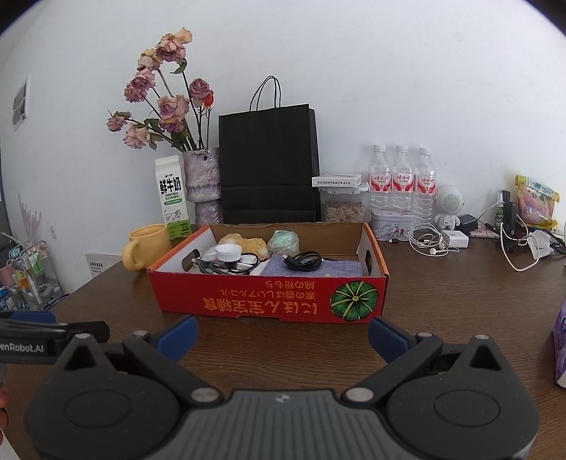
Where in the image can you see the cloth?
[321, 272]

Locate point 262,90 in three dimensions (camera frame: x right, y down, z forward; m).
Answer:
(-0.060, -0.470, 0.642)

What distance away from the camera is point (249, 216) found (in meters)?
0.694

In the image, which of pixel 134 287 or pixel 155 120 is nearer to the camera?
pixel 134 287

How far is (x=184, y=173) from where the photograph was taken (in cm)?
74.3

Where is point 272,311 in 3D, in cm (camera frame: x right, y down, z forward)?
(-1.4, 7.2, 33.6)

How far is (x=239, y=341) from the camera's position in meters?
0.309

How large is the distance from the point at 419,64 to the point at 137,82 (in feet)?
2.398

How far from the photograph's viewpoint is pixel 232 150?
0.639 metres

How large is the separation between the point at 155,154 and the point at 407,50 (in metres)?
0.884

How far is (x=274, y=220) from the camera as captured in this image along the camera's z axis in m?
0.677

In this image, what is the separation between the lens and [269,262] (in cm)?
40.1

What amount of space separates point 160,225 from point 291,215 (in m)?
0.326

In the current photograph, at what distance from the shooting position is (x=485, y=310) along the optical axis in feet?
1.010

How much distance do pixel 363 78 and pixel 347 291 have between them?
0.602m

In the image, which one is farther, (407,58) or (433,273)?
(407,58)

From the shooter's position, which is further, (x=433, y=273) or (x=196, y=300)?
(x=433, y=273)

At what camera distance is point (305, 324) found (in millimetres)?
334
